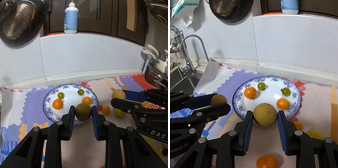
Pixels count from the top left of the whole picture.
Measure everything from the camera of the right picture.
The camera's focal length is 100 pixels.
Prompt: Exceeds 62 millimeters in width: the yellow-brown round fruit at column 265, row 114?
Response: no

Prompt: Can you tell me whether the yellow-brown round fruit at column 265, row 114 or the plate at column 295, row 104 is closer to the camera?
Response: the yellow-brown round fruit

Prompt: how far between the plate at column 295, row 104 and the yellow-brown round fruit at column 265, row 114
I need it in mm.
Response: about 207 millimeters

